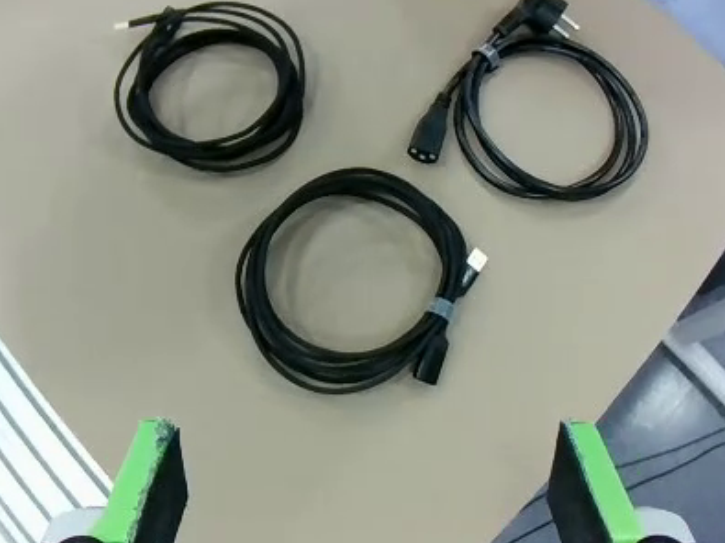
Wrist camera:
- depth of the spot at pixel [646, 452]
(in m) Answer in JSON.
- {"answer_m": 1.304}
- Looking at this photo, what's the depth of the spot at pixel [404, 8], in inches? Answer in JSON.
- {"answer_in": 20.7}
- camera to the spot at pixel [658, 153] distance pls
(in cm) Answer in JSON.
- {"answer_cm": 50.0}
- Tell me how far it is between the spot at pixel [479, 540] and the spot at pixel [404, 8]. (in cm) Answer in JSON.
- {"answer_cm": 41.7}
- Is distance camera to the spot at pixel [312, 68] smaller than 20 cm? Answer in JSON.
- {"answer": false}
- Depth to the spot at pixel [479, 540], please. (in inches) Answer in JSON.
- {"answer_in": 16.0}
